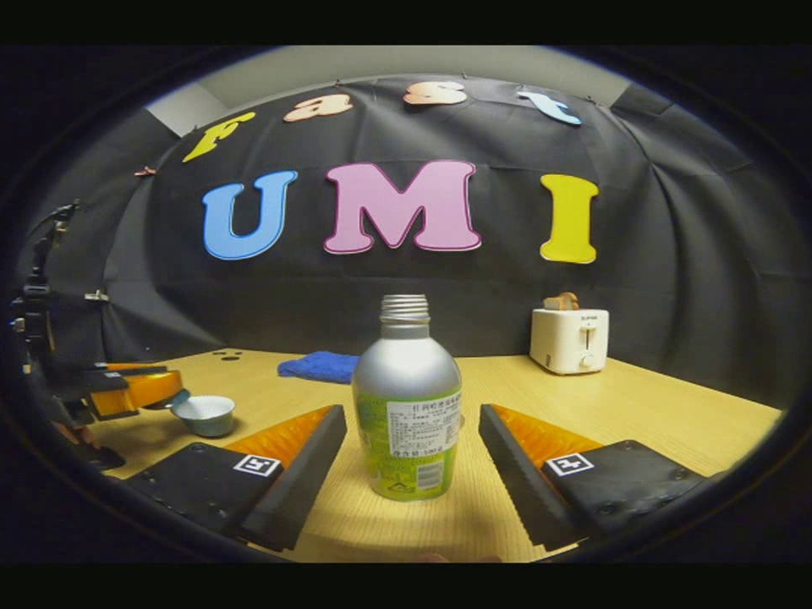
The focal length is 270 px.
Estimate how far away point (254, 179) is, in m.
0.539
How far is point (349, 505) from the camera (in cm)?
15.3
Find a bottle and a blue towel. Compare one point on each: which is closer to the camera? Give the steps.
Bottle: at (405, 381), depth ≈ 13.8 cm
Blue towel: at (326, 366), depth ≈ 51.6 cm
Depths: 13.8 < 51.6
Answer: bottle
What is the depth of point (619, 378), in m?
0.416
